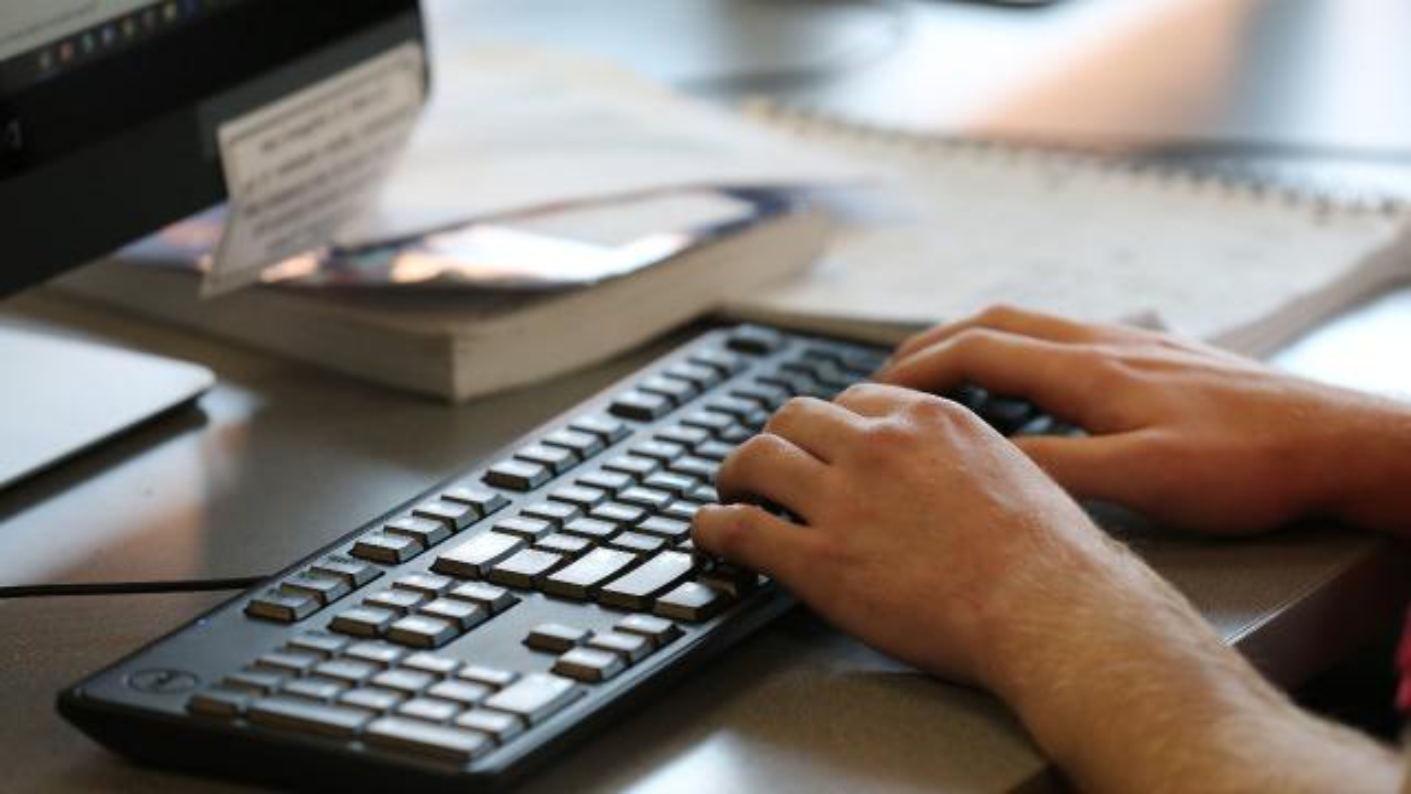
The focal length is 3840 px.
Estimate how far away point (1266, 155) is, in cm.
163.3
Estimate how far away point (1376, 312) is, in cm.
144.4
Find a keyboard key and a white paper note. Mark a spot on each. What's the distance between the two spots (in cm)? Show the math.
Keyboard key: at (428, 739), depth ≈ 106.9 cm
White paper note: at (311, 162), depth ≈ 140.8 cm
Gap across the image ≈ 19.4 cm
Depth gap = 140.8 - 106.9 = 33.9 cm
Distance = √(gap across the image² + depth gap²) = √(19.4² + 33.9²) = 39.1 cm
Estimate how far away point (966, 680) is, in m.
1.142
